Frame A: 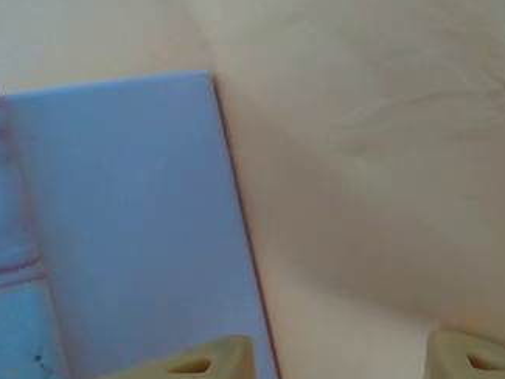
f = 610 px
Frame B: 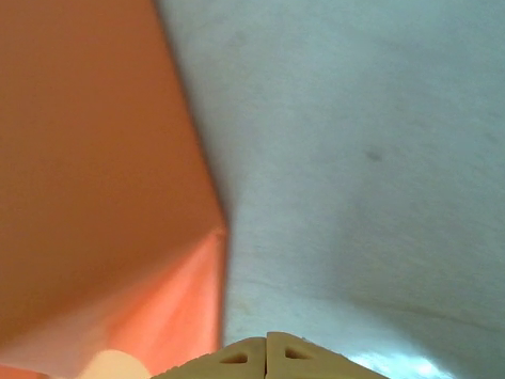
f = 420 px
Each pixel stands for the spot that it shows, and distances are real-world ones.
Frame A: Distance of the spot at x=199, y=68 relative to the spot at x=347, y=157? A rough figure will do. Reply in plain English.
In the real scene, the spot at x=347, y=157 and the spot at x=199, y=68 are separated by 4 centimetres, point to point.
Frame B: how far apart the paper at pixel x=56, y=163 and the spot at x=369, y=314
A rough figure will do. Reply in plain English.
As the crow flies, the paper at pixel x=56, y=163 to the spot at x=369, y=314 is 8 centimetres.
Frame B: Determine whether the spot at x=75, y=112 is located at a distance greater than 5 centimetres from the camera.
yes
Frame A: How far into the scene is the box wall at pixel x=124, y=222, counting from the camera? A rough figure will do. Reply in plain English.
From where the picture was taken, the box wall at pixel x=124, y=222 is about 10 centimetres away.
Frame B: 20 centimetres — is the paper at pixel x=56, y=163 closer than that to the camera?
yes
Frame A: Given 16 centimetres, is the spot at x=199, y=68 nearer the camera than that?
yes
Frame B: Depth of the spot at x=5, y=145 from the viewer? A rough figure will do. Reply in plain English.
The scene depth at the spot at x=5, y=145 is 10 centimetres.
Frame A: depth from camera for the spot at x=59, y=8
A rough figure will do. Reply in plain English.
The distance between the lens and the spot at x=59, y=8 is 15 centimetres.
